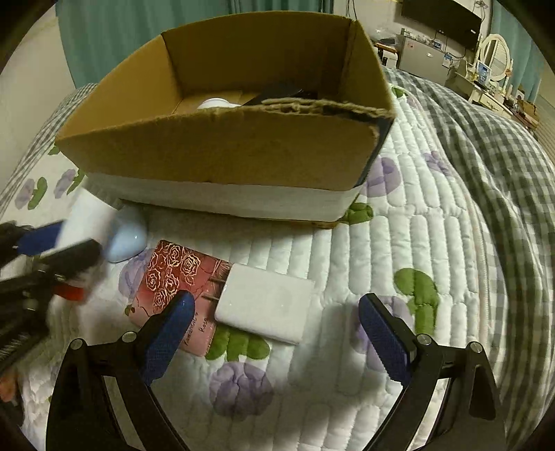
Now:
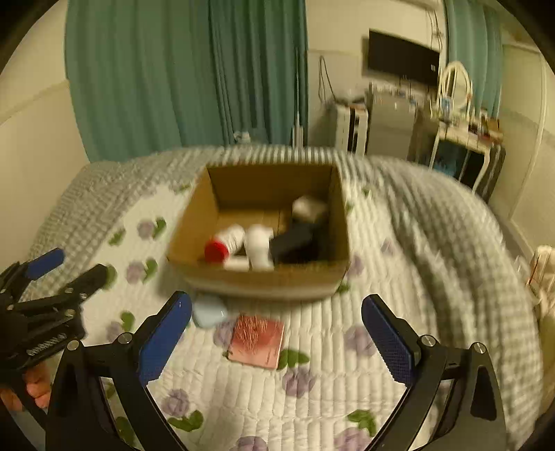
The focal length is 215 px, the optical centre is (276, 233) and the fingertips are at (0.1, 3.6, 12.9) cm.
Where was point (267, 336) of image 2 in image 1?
[194, 286]
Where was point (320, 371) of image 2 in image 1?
[285, 382]
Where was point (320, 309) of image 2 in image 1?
[308, 249]
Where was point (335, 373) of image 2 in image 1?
[313, 391]
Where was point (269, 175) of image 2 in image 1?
[254, 32]
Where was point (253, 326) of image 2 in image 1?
[174, 265]
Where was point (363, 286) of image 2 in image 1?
[397, 215]
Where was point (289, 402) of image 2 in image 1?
[216, 424]
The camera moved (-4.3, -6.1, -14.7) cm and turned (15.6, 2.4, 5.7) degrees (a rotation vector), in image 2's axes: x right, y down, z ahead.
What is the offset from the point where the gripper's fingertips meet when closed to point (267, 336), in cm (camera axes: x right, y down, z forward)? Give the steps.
Same point in image 1: (194, 286)
Lens distortion: small
With the camera's turn undone = (194, 286) rotated by (-15.6, -2.4, -5.7) degrees = (182, 366)
Disparity in x = 182 - 267 = -85 px
Pixels from centre = 182 - 276 = -94 px
Depth = (focal length * move right - pixels from centre * move ahead) / disparity = (215 * (-4.3) - (-94) * (-14.7)) / (-85) = (-924.5 - 1381.8) / (-85) = -2306.3 / (-85) = 27.1 cm
Right of the camera ~ -1.3 cm
Down from the camera ~ 14.3 cm
Offset = (right, down, depth) - fingertips = (-1.3, 14.3, 27.1) - (0.1, 3.6, 12.9) = (-1.4, 10.7, 14.2) cm
Between the fingers? no
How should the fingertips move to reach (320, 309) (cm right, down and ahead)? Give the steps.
Same point in image 1: (308, 249)
Lens distortion: too large to triangulate
Estimated depth ~ 29.3 cm
Right of the camera ~ 6.3 cm
Down from the camera ~ 11.1 cm
Offset = (right, down, depth) - fingertips = (6.3, 11.1, 29.3) - (0.1, 3.6, 12.9) = (6.2, 7.5, 16.4) cm
Between the fingers? no
